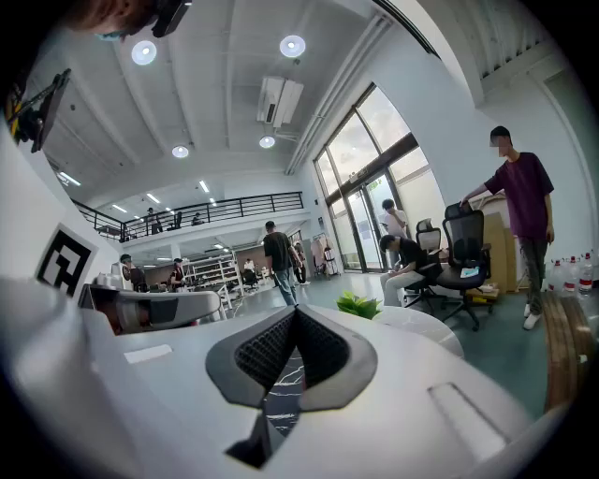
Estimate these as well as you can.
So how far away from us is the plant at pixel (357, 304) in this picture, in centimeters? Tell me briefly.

It's roughly 40 centimetres from the lens.

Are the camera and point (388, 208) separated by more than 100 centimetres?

Yes

